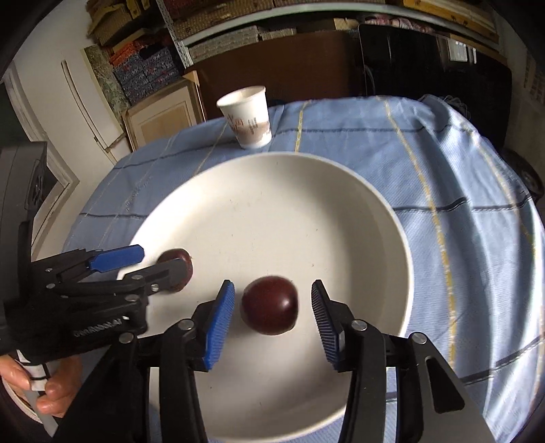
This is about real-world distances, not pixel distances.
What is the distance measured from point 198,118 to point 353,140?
3.441ft

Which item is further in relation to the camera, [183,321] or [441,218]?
[441,218]

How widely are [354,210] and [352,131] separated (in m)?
0.18

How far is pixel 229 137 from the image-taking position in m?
0.35

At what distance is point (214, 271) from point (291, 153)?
5.53 inches

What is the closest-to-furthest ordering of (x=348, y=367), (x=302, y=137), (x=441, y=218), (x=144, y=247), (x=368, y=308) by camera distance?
(x=348, y=367) < (x=368, y=308) < (x=441, y=218) < (x=144, y=247) < (x=302, y=137)

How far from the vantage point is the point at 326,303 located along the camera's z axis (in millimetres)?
99

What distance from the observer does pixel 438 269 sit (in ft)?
0.45

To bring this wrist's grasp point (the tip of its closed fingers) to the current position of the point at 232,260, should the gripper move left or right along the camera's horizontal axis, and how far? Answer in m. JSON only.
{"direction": "left", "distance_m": 0.038}

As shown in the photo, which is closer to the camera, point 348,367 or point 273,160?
point 348,367

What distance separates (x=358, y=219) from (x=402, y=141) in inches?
7.17

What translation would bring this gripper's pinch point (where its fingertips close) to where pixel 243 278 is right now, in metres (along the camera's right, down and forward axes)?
(-0.026, 0.002, 0.043)

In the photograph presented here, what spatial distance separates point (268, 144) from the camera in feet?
0.98

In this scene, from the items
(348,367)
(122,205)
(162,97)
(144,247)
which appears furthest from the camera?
(162,97)

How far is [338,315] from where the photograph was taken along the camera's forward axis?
0.09m

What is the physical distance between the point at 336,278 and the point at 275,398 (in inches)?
3.92

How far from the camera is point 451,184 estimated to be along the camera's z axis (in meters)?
0.17

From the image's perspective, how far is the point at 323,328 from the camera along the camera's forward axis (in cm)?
9.4

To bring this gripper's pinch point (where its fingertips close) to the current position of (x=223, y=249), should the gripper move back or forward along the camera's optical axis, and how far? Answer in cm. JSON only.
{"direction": "forward", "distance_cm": 6.5}

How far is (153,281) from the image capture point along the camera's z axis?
0.12 metres

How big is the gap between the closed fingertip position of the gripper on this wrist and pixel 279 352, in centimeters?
4.8

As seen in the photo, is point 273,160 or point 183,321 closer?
point 183,321

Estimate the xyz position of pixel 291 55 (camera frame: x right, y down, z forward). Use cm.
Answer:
(8.6, -86.0, 74.4)

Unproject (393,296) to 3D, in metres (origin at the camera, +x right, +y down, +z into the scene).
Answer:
(0.075, 0.040, 0.112)

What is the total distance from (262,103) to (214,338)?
11.28 inches

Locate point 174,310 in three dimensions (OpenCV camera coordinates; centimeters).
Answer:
(-9.0, 7.1, 16.6)

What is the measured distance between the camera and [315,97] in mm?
907
